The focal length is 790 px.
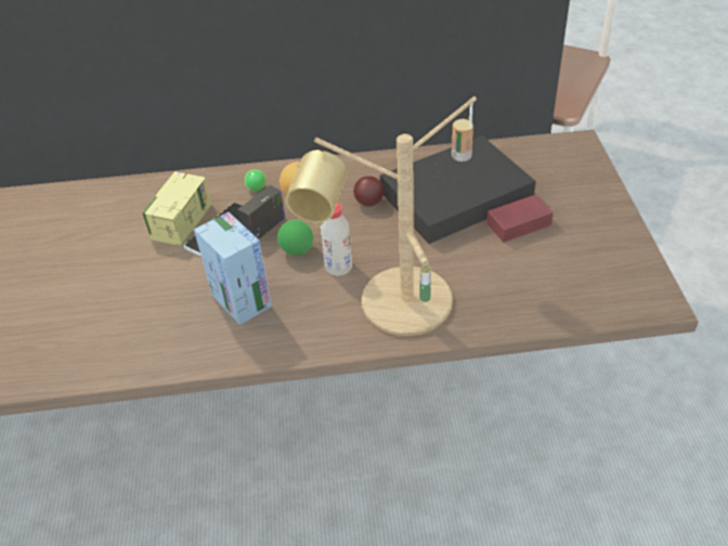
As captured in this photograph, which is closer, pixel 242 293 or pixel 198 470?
pixel 242 293

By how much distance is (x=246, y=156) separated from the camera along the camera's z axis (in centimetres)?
204.6

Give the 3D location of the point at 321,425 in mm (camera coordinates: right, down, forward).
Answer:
(-114, 407, 2125)

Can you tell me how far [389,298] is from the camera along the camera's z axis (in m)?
1.387

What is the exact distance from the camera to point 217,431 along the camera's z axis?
83.79 inches

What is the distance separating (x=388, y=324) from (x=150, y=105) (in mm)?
930

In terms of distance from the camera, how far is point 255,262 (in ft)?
4.320

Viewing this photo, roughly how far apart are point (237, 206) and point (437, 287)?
17.93 inches

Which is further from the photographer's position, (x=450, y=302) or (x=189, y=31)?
(x=189, y=31)

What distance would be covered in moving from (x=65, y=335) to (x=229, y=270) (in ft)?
1.082

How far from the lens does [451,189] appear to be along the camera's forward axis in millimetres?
1539

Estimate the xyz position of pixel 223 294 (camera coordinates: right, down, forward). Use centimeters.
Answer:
(-24.0, 3.6, 136.7)

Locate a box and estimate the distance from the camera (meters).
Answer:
(460, 189), 1.537 meters

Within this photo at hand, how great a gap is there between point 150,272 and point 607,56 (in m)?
1.705

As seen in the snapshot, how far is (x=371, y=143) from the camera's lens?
2.058m

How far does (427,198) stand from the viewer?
59.89 inches

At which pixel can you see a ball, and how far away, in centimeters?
[368,191], 154.2 centimeters

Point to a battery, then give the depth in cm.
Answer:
(462, 140), 128.4 cm

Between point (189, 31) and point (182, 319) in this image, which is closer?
point (182, 319)

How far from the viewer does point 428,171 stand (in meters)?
1.580
